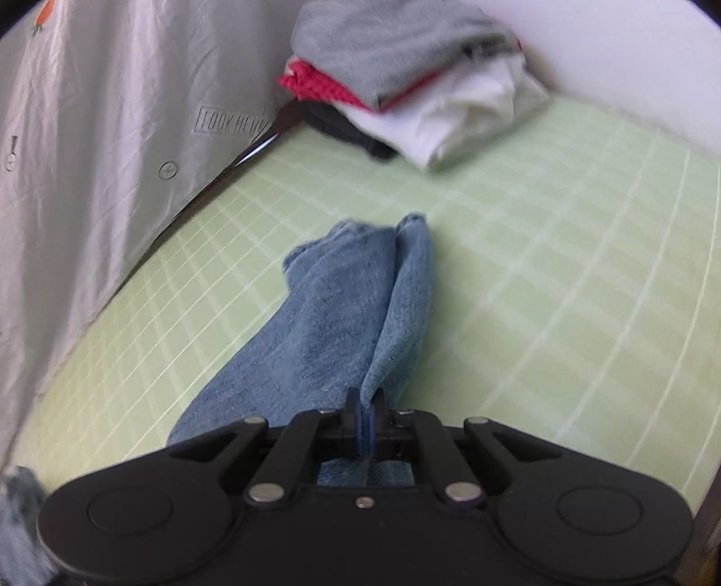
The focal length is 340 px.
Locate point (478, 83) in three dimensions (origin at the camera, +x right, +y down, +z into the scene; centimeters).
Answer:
(10.9, -21.9, 26.1)

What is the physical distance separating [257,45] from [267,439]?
19.37 inches

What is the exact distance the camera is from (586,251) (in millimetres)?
207

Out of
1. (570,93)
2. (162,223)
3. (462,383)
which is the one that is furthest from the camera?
(162,223)

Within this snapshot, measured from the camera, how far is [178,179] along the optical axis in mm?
388

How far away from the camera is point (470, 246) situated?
9.62 inches

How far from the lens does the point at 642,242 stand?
19.2 centimetres

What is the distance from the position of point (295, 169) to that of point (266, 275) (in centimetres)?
17.5

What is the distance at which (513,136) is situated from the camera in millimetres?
301

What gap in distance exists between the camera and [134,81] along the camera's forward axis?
27.5 centimetres

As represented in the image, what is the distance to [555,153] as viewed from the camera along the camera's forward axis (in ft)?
0.884

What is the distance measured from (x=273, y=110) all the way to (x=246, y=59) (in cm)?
9.9

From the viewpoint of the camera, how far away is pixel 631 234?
200mm

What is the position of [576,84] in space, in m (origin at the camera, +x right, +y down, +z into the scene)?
(0.272, -0.292, 0.301)

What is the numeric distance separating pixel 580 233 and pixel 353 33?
306 mm

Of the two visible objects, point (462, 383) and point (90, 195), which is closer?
point (462, 383)

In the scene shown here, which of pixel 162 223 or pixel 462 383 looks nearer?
pixel 462 383

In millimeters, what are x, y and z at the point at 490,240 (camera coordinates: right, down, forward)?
(94, -52, 241)

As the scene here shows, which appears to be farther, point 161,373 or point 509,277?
point 161,373

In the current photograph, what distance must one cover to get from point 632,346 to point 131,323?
0.510m

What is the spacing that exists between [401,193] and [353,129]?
0.384 feet

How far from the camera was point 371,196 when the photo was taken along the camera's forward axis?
31.6 centimetres

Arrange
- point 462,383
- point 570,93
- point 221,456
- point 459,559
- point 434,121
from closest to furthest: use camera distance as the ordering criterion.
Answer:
point 459,559
point 221,456
point 462,383
point 434,121
point 570,93
